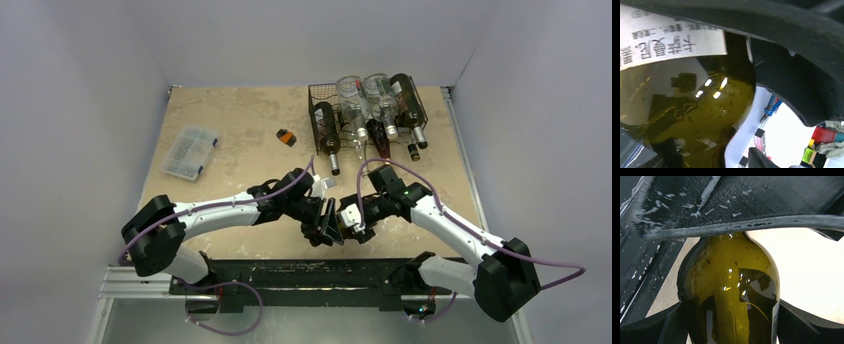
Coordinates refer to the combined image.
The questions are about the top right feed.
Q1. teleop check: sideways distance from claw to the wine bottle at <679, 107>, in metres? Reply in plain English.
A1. The lateral move that lines the hand up with the wine bottle at <679, 107> is 0.010 m left.

